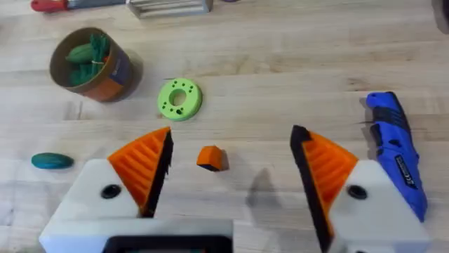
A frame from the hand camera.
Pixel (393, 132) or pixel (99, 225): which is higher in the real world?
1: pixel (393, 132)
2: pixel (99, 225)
2
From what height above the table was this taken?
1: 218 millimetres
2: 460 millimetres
2
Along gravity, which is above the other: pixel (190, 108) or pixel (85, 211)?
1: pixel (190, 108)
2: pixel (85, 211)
2
